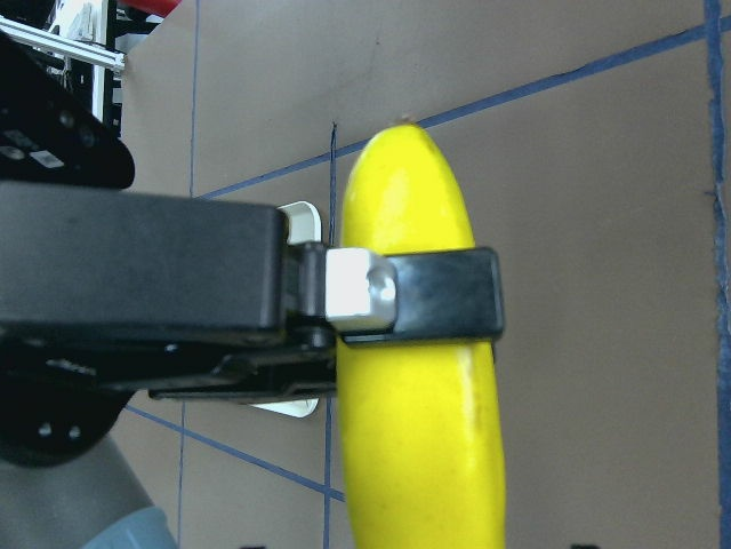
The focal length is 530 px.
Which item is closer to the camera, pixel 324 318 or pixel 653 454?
pixel 324 318

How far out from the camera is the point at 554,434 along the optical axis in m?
0.415

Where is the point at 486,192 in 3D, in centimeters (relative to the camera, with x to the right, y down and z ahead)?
(10.7, -7.2, 47.5)

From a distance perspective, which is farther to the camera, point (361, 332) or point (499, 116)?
point (499, 116)

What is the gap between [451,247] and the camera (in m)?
0.124

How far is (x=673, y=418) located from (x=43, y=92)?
392mm

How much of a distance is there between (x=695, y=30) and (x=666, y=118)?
0.195 feet

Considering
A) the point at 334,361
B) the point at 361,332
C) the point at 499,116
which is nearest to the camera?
the point at 361,332

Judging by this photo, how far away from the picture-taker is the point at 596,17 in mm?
407

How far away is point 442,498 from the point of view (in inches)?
4.46

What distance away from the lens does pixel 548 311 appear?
1.390 feet

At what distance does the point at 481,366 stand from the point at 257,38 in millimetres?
797

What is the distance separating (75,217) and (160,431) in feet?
3.287

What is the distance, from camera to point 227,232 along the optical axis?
0.284 feet

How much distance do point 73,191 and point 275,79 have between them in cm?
72.0

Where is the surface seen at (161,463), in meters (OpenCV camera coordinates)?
(-0.375, 0.349, 0.964)

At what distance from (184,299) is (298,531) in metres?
0.651

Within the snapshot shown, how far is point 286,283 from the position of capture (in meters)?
0.091

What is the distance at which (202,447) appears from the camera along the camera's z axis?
0.849 metres

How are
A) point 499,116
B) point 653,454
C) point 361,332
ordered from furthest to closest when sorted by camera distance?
point 499,116 → point 653,454 → point 361,332

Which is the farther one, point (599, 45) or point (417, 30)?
point (417, 30)

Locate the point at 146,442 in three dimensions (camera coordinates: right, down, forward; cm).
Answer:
(-42.6, 32.7, 102.1)

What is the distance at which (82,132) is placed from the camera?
7.08 inches
